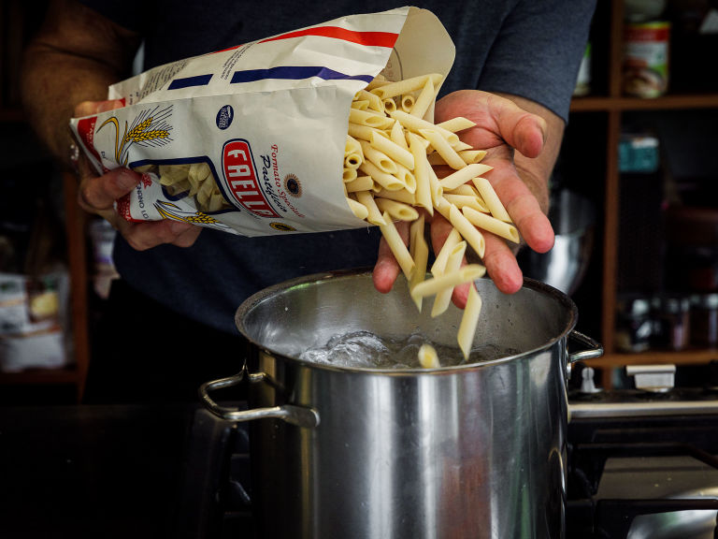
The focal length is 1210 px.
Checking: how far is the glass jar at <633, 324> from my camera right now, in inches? 74.3 inches or so.
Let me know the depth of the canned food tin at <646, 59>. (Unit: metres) 1.770 metres from the camera.
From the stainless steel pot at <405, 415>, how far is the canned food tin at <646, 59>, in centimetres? ~106.7 centimetres
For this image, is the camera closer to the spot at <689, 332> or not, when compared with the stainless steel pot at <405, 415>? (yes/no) no
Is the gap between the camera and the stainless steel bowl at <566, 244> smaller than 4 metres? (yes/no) yes
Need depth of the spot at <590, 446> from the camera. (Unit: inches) About 41.4 inches from the camera.
